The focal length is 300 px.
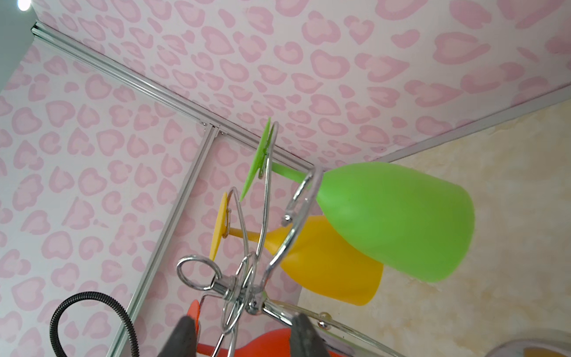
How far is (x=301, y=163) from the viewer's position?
0.939 meters

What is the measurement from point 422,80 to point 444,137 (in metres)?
0.141

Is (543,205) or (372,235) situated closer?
(372,235)

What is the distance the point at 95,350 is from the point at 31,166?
0.470 m

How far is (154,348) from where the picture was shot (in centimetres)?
73.2

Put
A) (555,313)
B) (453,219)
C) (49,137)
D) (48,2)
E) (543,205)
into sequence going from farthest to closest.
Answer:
(49,137) > (48,2) > (543,205) > (555,313) > (453,219)

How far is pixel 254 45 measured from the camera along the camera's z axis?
563mm

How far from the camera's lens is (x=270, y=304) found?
0.214 meters

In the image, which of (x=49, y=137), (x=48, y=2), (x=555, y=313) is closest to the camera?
(x=555, y=313)

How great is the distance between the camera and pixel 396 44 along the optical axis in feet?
1.544

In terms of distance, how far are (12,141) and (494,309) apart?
1022 mm

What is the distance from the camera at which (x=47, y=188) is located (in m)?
0.684

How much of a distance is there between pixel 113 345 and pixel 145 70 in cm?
67.1

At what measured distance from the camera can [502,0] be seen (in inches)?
14.85

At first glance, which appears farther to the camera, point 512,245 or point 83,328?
point 83,328

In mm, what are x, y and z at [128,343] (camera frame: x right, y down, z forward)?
(-397, 388, 703)

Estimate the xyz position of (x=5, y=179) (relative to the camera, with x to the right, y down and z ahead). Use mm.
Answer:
(-716, 4, 648)

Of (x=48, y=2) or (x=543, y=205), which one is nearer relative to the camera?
(x=543, y=205)

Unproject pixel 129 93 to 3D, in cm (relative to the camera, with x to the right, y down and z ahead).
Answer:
(-46.2, -23.5, 79.6)

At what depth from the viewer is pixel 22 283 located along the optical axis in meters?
0.635

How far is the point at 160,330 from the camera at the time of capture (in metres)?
0.743

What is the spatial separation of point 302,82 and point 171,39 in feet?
1.025

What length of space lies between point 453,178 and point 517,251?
15.0 centimetres
